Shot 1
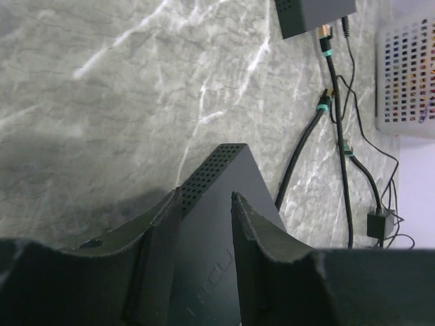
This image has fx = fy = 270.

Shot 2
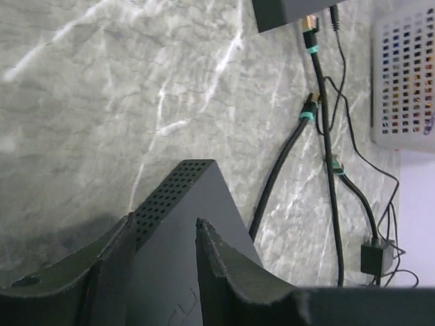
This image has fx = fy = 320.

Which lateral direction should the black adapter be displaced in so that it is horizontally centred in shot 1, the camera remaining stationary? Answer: left
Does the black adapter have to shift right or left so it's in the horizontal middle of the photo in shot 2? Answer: left
